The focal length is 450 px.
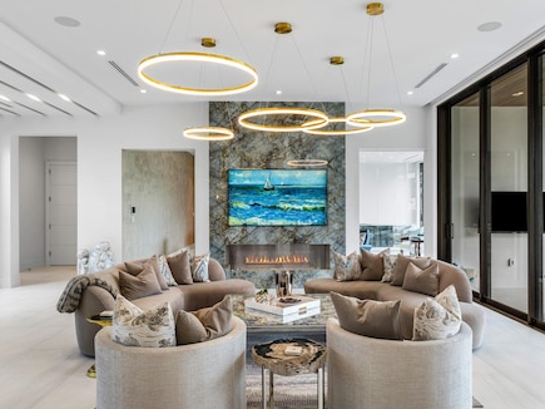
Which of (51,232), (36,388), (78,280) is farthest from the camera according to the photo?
(51,232)

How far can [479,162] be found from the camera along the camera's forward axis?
6.64 m

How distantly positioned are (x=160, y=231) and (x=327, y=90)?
5.60 metres

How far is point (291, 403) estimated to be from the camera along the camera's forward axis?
3148 millimetres

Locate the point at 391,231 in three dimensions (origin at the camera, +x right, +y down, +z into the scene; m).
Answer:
(3.16, 0.72, 11.75)

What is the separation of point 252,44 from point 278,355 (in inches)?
155

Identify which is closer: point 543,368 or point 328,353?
point 328,353

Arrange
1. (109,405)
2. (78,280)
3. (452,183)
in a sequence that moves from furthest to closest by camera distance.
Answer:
(452,183) > (78,280) > (109,405)

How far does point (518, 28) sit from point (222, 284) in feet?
15.1

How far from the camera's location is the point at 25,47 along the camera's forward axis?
208 inches

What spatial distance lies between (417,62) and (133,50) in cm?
368

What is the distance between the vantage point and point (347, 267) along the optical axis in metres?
6.10

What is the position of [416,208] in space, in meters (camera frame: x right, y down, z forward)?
(3.73, 0.12, 11.47)

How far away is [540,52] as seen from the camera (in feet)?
17.0

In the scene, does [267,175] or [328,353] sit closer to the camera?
[328,353]

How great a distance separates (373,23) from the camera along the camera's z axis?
475cm

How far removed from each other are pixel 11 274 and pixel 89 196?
199 centimetres

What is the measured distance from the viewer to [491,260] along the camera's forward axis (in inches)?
250

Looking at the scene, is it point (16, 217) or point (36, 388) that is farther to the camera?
point (16, 217)

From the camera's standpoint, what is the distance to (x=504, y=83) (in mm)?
6119

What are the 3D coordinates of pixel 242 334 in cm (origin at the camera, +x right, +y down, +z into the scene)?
(-19, 83, 285)

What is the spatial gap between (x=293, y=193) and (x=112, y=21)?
4.43 metres

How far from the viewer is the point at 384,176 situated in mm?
11988
